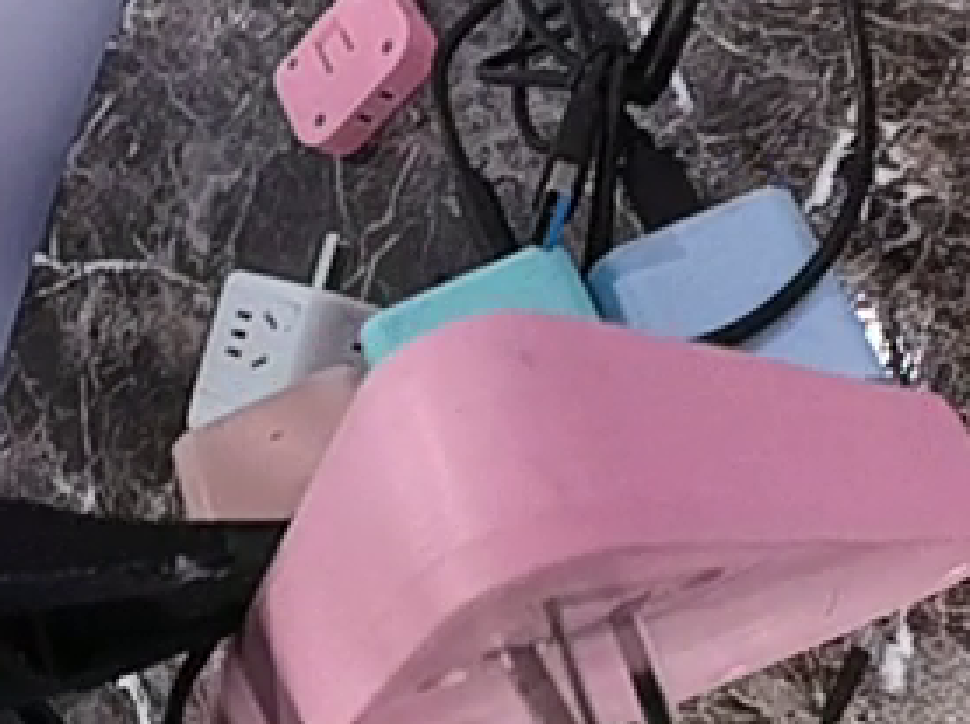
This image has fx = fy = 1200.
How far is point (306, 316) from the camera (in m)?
0.372
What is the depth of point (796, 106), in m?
0.322
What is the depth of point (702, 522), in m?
0.127
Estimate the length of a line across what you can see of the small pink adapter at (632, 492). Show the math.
Actual size: about 11.0 cm
Opposite edges: (229, 665), (882, 386)
Apparent size = sqrt((882 - 229)^2 + (665 - 386)^2) = 710 px
